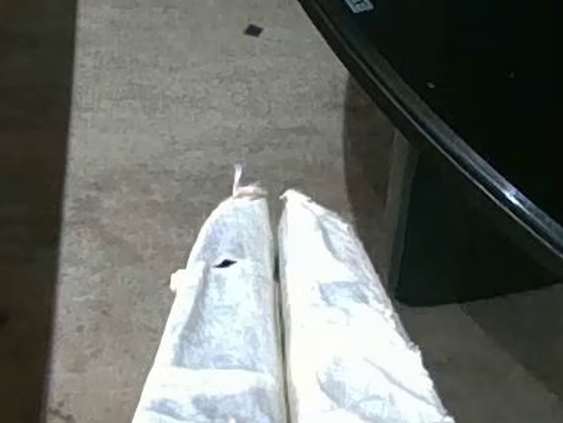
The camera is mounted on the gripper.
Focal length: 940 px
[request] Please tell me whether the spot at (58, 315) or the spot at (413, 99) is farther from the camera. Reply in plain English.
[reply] The spot at (58, 315), by depth.
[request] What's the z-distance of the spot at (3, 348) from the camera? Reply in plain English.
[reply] 30.6 inches, roughly.
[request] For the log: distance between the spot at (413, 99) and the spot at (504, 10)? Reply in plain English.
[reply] That's roughly 3.1 inches.
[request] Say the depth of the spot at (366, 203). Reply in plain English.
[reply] Estimated at 35.8 inches.
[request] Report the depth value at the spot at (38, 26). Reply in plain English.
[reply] About 39.1 inches from the camera.
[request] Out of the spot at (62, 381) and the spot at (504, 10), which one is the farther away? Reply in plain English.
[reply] The spot at (62, 381) lies farther out.
